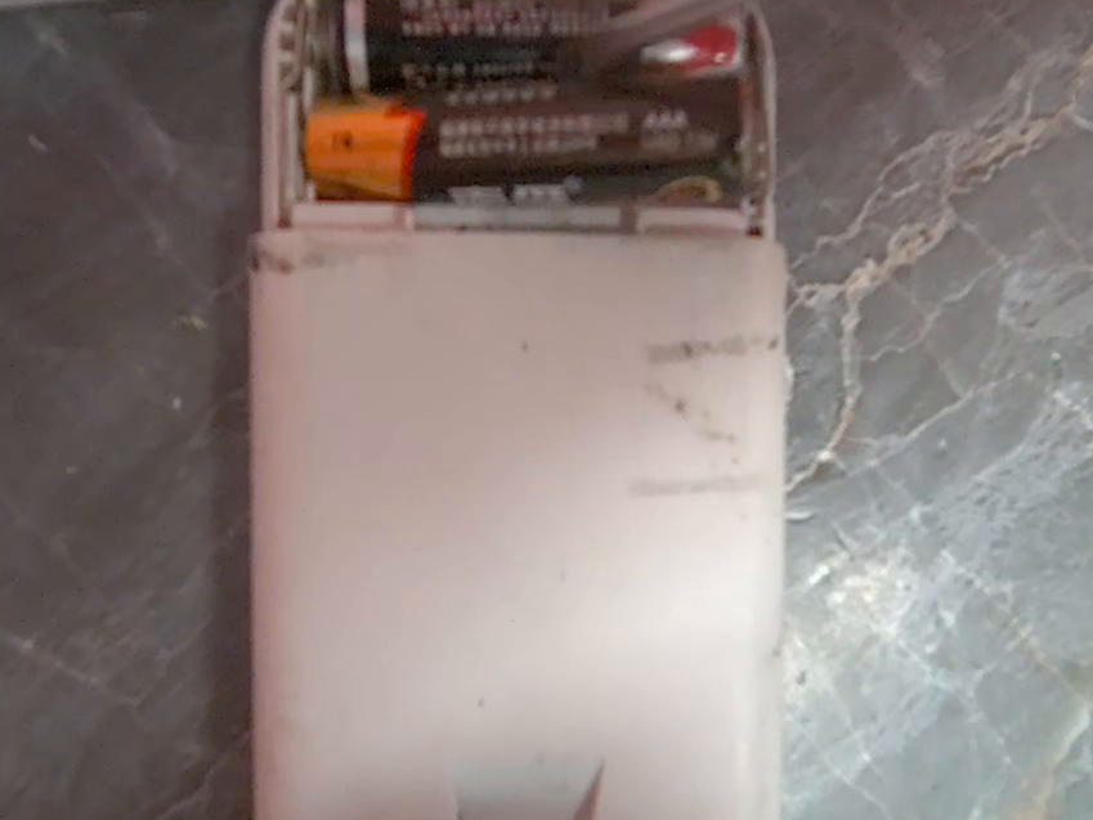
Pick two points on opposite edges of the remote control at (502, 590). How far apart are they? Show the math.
Physical size ≈ 5.2 cm
Edges: (251, 590), (780, 590)
Apparent size = 780 − 251 = 529 px
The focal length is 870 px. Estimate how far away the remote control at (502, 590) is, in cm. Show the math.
Depth = focal length × physical size / apparent size = 870 × 5.2 / 529 = 8.6 cm
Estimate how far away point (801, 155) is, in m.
0.107
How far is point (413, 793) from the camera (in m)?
0.083
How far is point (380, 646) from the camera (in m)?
0.083
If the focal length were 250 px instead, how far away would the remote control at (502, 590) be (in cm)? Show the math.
Depth = focal length × physical size / apparent size = 250 × 5.2 / 529 = 2.5 cm
